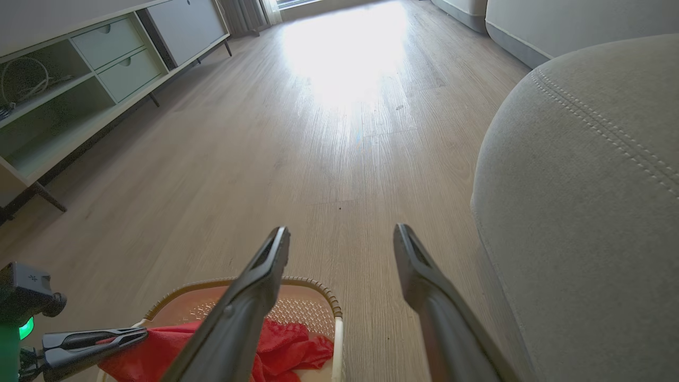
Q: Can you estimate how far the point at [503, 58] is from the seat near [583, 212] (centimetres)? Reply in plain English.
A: Between the seat near [583, 212] and the point at [503, 58], the distance is 116.1 centimeters.
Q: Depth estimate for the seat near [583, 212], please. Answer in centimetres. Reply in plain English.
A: The depth of the seat near [583, 212] is 20.4 centimeters.
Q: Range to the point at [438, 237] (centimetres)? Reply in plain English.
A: From where the picture was taken, the point at [438, 237] is about 53.5 centimeters away.
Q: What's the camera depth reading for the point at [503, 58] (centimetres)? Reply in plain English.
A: From the look of it, the point at [503, 58] is 108.0 centimeters from the camera.
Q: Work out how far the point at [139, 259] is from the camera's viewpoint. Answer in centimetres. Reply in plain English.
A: The range from the camera to the point at [139, 259] is 67.0 centimeters.
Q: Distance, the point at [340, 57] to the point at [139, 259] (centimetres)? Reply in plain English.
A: The distance from the point at [340, 57] to the point at [139, 259] is 139.5 centimeters.
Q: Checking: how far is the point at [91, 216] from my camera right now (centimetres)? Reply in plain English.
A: In camera coordinates, the point at [91, 216] has a depth of 85.7 centimeters.
